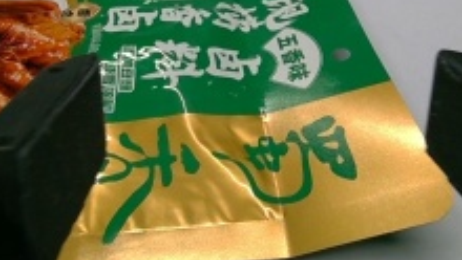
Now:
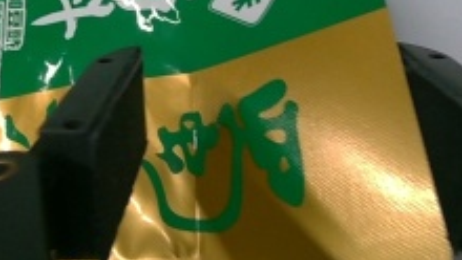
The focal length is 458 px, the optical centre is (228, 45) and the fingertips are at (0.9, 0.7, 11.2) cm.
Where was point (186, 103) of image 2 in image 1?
[262, 130]
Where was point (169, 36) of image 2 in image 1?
[244, 93]
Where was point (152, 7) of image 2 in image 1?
[229, 76]
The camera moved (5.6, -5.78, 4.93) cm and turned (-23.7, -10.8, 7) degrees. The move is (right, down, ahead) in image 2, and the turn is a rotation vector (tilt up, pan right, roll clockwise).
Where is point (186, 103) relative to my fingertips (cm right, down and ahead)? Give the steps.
In image 1: (262, 130)
Lens distortion: small
Corrected for the turn = (262, 130) rotated by (23.7, 10.8, -7) degrees = (352, -73)
Disparity in y = -73 - 103 = -176 px
Pixels from centre = -73 - 45 = -118 px
Depth = (focal length * move down - pixels from centre * move ahead) / disparity = (458 * (-5.78) - (-118) * 4.93) / (-176) = (-2647.24 - (-581.74)) / (-176) = -2065.5 / (-176) = 11.7 cm
Right of the camera = (x - centre x) * depth / focal length = (186 - 228) * 11.7 / 458 = -1.1 cm
Down from the camera = (y - centre y) * depth / focal length = (103 - 45) * 11.7 / 458 = 1.5 cm
Offset = (right, down, depth) - fingertips = (-1.1, 1.5, 11.7) - (0.9, 0.7, 11.2) = (-2.0, 0.8, 0.5) cm
If I closed now, would that point be between the fingertips? yes
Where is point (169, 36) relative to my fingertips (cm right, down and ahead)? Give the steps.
In image 1: (244, 93)
Lens distortion: small
Corrected for the turn = (244, 93) rotated by (23.7, 10.8, -7) degrees = (330, -111)
Disparity in x = 330 - 169 = 161 px
Pixels from centre = 330 - 228 = 102 px
Depth = (focal length * move right - pixels from centre * move ahead) / disparity = (458 * 5.6 - 102 * 4.93) / 161 = (2564.8 - 502.86) / 161 = 2061.94 / 161 = 12.8 cm
Right of the camera = (x - centre x) * depth / focal length = (169 - 228) * 12.8 / 458 = -1.6 cm
Down from the camera = (y - centre y) * depth / focal length = (36 - 45) * 12.8 / 458 = -0.3 cm
Offset = (right, down, depth) - fingertips = (-1.6, -0.3, 12.8) - (0.9, 0.7, 11.2) = (-2.5, -1.0, 1.6) cm
If I closed now, would that point be between the fingertips? no
